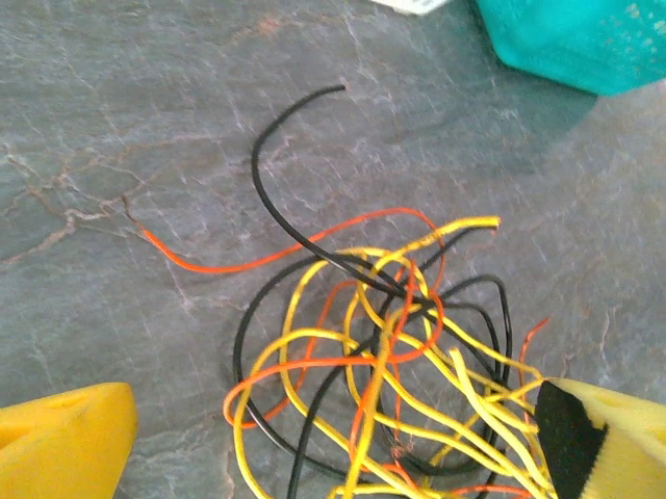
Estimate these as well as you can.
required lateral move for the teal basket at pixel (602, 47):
right
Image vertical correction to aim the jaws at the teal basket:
up
